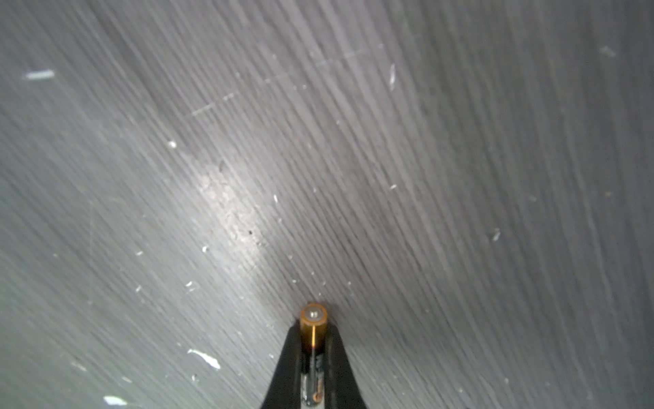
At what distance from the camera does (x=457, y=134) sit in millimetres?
70

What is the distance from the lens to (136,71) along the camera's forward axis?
0.223ft

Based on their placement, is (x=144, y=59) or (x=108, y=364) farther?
(x=108, y=364)

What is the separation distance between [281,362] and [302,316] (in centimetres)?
1.8

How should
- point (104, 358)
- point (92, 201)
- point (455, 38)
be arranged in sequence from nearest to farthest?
point (455, 38)
point (92, 201)
point (104, 358)

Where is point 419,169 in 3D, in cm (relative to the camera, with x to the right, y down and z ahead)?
(3.5, -1.1, 7.3)

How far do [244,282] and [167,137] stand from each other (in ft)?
0.18

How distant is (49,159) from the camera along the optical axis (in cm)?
7.8

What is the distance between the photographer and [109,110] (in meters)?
0.07

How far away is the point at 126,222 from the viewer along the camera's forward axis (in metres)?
0.08

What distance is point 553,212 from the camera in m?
0.08

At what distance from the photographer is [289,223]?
81 millimetres

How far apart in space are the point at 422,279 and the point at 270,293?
0.06 metres

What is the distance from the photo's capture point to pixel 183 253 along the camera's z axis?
0.09 m

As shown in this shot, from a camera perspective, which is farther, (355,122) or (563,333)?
(563,333)

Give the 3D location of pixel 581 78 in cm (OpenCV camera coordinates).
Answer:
(7.5, -3.3, 6.4)

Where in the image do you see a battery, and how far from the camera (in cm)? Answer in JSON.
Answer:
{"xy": [312, 315], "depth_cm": 8.8}

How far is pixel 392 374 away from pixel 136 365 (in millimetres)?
119
